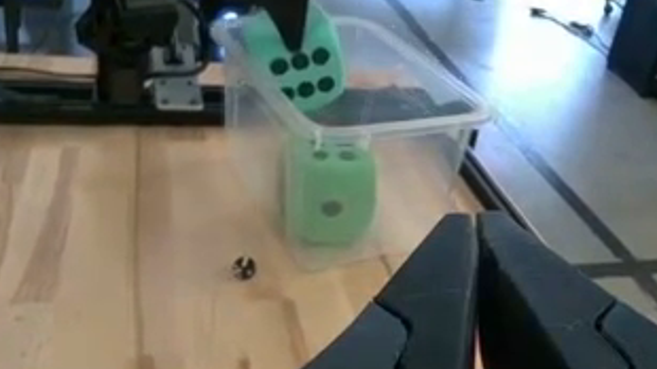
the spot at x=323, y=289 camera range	596 millimeters.
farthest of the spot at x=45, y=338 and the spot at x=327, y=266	The spot at x=327, y=266.
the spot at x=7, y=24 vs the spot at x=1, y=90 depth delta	2002 millimeters.
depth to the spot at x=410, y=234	634 millimeters.
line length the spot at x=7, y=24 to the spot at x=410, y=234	2589 millimeters.
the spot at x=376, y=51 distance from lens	741 millimeters.
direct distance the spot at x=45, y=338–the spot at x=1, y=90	358 millimeters.
